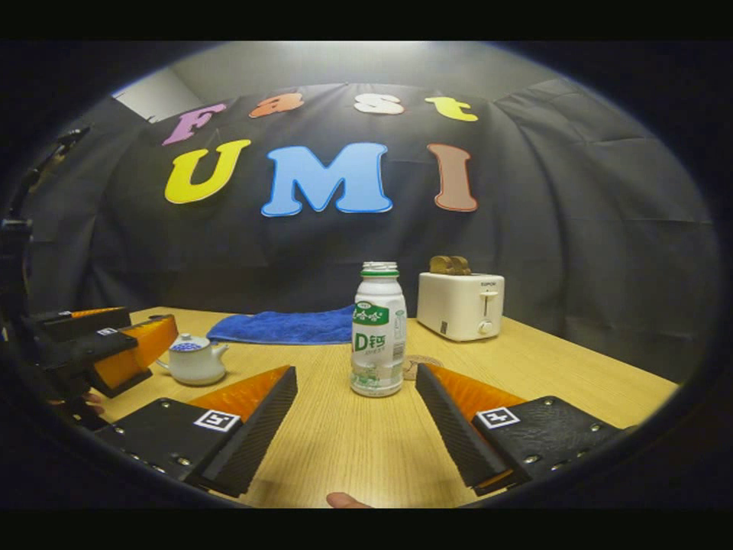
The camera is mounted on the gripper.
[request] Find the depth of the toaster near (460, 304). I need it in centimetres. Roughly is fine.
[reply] Approx. 44 centimetres
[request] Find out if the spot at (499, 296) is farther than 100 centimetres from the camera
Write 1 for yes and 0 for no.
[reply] 0
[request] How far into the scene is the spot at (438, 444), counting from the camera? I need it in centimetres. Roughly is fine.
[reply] Approx. 15 centimetres
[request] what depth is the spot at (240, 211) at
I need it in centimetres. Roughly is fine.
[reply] Approx. 59 centimetres
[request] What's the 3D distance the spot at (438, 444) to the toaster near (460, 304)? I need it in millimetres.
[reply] Approx. 331 millimetres
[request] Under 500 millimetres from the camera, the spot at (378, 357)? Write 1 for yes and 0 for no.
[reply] 1
